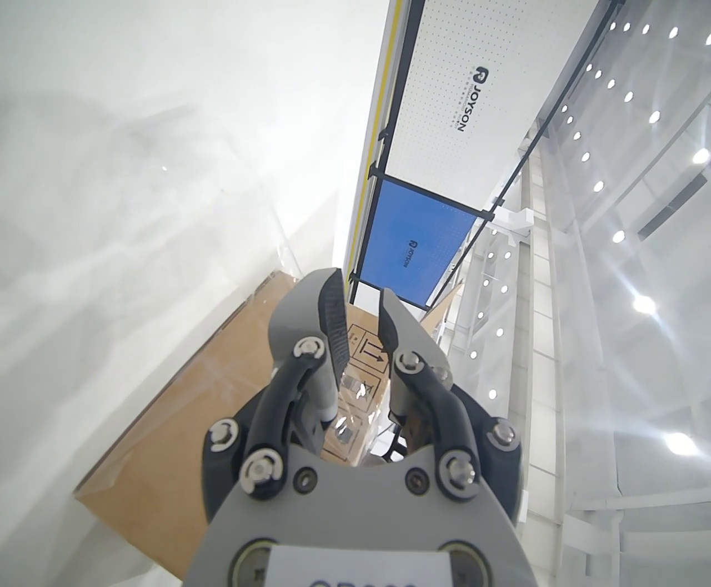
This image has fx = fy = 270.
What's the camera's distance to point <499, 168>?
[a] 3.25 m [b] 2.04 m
b
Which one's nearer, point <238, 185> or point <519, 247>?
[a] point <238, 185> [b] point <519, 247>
a
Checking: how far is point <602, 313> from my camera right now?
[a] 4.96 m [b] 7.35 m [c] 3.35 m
a
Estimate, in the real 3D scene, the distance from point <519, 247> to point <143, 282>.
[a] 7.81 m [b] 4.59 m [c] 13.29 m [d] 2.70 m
a
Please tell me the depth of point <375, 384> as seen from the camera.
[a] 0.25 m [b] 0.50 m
a
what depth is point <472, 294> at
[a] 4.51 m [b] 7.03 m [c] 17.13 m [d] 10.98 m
b
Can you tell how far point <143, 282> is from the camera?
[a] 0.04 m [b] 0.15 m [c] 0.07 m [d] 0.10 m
b
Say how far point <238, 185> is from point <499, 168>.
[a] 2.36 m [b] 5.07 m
a
